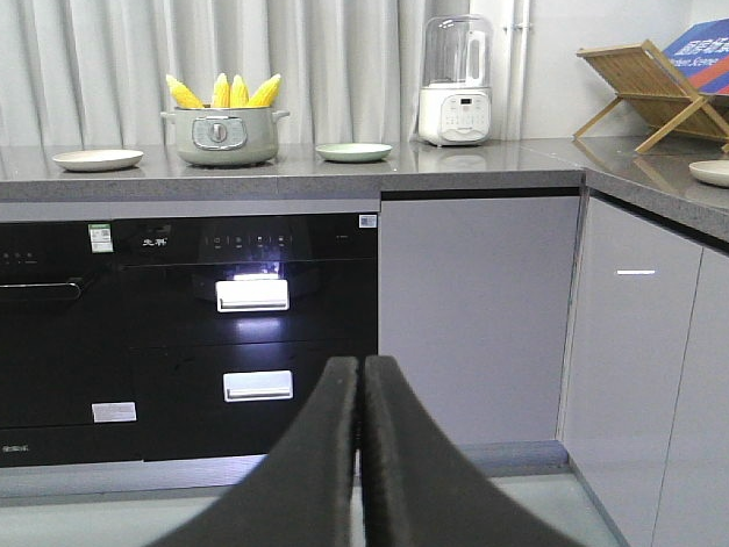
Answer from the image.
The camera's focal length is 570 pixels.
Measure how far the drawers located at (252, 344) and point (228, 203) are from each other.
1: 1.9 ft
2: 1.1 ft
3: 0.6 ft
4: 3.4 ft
2: 1.1 ft
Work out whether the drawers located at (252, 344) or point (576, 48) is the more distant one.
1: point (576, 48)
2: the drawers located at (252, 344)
1: point (576, 48)
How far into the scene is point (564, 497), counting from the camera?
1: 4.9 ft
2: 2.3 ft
1: 4.9 ft
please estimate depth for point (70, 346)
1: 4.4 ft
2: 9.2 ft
1: 4.4 ft
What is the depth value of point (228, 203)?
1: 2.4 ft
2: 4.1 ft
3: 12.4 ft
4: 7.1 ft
2: 4.1 ft
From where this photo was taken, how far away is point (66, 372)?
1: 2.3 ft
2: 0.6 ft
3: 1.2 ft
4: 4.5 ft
4: 4.5 ft
